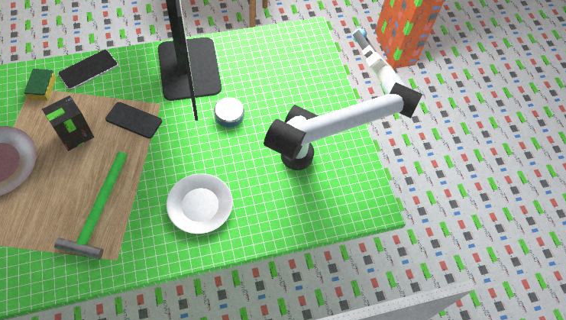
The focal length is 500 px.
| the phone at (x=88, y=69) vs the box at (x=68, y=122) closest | The box |
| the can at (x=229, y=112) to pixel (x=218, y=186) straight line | 0.22 metres |
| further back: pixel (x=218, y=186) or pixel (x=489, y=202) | Pixel (x=489, y=202) |
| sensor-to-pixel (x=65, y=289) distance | 1.18 metres |
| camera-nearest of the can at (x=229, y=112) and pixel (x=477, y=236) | The can at (x=229, y=112) |
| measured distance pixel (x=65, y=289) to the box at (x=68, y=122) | 0.41 metres |
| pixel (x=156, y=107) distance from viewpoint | 1.43 metres |
